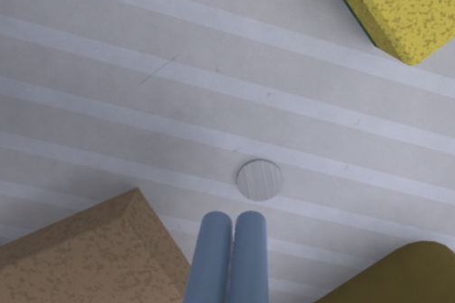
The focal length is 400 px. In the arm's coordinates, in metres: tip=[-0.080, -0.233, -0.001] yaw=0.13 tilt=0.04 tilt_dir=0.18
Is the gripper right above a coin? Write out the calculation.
Coin: at (259, 179)
Going straight down, the gripper lands at: (236, 178)
Gap right in the image: about 0.011 m
Gap up in the image: about 0.001 m
Image right, in the arm's axes = (cos(yaw), sin(yaw)) = (cos(0.13), sin(0.13)) = (0.992, 0.130)
Image up, in the arm's axes = (-sin(yaw), cos(yaw)) = (-0.130, 0.992)
Move = gap right * image right + gap up * image up = 0.011 * (0.992, 0.130) + 0.001 * (-0.130, 0.992) = (0.011, 0.002) m
New position = tip + move = (-0.080, -0.233) + (0.011, 0.002) = (-0.069, -0.231) m
Distance to move = sqrt(0.011^2 + 0.002^2) = 0.011 m
Lined up (within 0.02 m)? 0.011 < 0.02, so yes
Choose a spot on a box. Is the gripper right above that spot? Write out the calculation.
Box: at (74, 278)
Going straight down, the gripper lands at: (236, 178)
Gap right in the image: about -0.069 m
Gap up in the image: about -0.032 m
Image right, in the arm's axes = (cos(yaw), sin(yaw)) = (cos(0.13), sin(0.13)) = (0.992, 0.130)
Image up, in the arm's axes = (-sin(yaw), cos(yaw)) = (-0.130, 0.992)
Move = gap right * image right + gap up * image up = -0.069 * (0.992, 0.130) + (-0.032) * (-0.130, 0.992) = (-0.064, -0.041) m
New position = tip + move = (-0.080, -0.233) + (-0.064, -0.041) = (-0.144, -0.274) m
Distance to move = sqrt((-0.064)^2 + (-0.041)^2) = 0.076 m
Lined up (within 0.02 m)? 0.076 >= 0.02, so no
